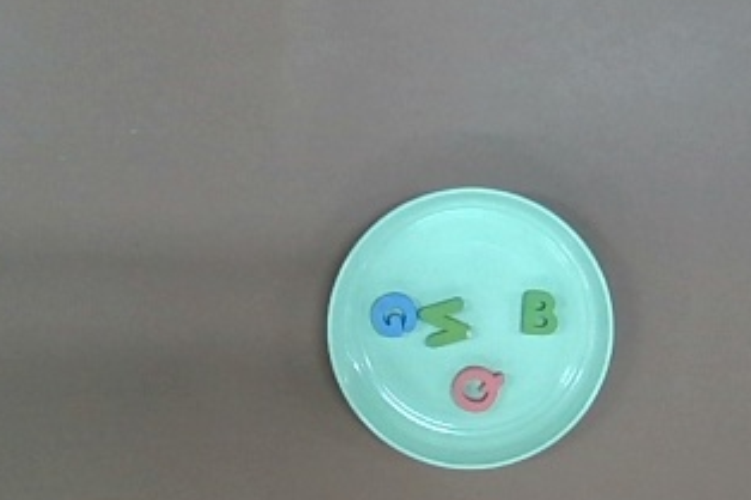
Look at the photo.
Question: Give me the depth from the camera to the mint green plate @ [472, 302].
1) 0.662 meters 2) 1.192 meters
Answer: 1)

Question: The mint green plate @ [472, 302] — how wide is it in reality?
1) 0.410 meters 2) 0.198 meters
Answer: 2)

